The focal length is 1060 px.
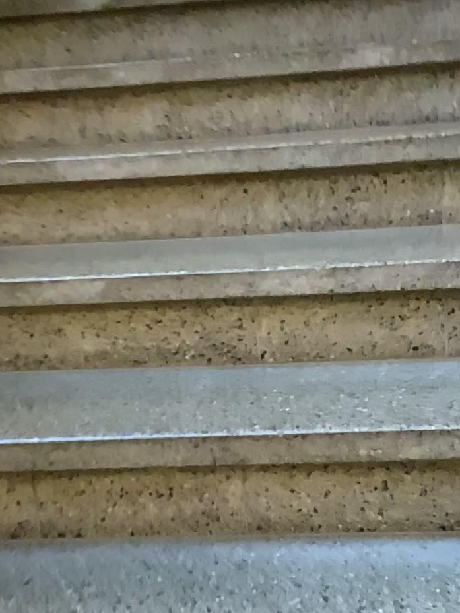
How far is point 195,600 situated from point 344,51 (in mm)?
1311

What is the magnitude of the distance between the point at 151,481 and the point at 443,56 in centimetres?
113

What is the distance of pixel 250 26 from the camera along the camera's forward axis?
94.9 inches

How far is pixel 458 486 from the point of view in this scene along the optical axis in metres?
1.42

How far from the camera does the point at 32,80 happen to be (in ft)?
7.80

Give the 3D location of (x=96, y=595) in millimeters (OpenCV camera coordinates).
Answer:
(-170, 371, 1353)

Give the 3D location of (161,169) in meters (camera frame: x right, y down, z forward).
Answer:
(-0.13, -0.26, 2.05)

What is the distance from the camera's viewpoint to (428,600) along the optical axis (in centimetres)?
125

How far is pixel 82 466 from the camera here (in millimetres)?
1485

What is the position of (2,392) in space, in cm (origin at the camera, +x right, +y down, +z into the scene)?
(-36, 14, 168)

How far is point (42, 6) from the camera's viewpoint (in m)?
2.65

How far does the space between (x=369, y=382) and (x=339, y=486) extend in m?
0.16

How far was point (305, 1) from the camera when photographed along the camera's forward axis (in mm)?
2448

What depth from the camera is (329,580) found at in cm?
133

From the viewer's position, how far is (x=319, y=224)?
6.35 ft

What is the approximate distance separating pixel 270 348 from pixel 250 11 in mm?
1042
